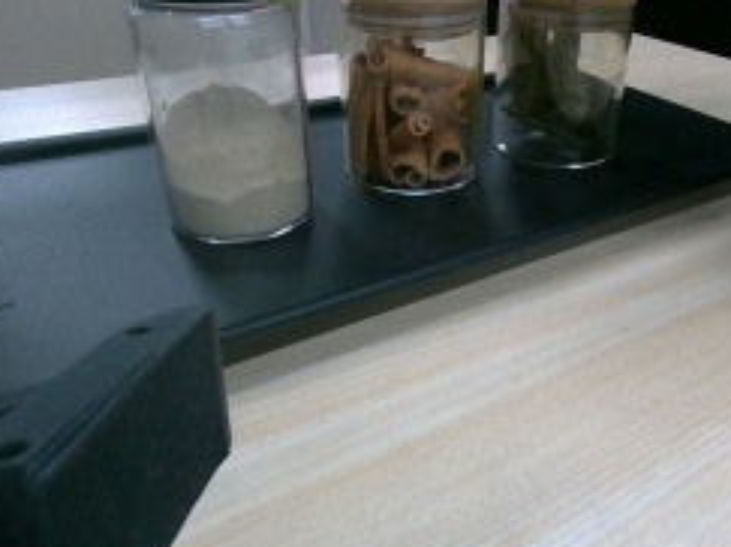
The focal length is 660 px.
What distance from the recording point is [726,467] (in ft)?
0.522

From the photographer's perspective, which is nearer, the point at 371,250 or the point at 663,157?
the point at 371,250

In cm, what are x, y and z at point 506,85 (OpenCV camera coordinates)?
(7.2, -9.6, 32.7)

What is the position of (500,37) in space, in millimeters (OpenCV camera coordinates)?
(69, -120, 326)

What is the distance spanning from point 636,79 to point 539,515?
1.434 feet

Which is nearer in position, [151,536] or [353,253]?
[151,536]

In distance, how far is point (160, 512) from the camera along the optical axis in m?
0.082

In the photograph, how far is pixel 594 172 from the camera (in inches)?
12.40

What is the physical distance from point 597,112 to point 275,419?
8.78 inches

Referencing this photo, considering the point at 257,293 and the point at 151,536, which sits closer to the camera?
the point at 151,536

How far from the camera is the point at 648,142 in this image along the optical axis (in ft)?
1.154

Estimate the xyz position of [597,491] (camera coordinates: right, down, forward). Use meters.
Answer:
(0.058, 0.055, 0.156)

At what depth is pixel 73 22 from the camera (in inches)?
65.54

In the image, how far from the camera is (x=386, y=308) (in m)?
0.229

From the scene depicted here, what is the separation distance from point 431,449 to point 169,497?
0.101 meters

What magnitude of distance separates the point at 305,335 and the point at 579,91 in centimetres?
18.7

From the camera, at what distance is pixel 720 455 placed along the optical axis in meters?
0.163

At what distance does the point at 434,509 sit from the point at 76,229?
18.9cm

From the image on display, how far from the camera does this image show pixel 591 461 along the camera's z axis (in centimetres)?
16.5

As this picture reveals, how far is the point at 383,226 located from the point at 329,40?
1763 millimetres

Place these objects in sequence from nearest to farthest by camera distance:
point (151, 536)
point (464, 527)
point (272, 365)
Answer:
1. point (151, 536)
2. point (464, 527)
3. point (272, 365)

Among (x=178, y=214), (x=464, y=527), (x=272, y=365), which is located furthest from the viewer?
(x=178, y=214)

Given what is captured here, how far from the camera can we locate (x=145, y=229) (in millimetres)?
274
